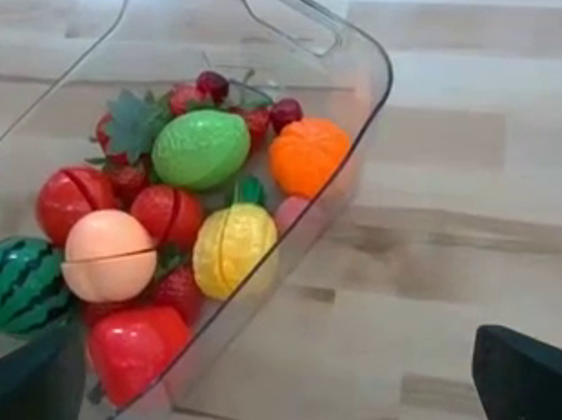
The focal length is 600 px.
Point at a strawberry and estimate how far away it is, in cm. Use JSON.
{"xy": [177, 291], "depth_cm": 34.6}
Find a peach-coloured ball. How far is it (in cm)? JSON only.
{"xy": [108, 268], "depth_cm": 31.5}
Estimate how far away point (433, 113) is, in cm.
39.4
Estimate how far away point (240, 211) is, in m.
0.342
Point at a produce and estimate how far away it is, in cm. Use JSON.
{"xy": [200, 144], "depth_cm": 35.3}
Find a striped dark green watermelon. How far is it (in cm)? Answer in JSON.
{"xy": [22, 300], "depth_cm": 33.6}
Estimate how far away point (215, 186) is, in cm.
36.3
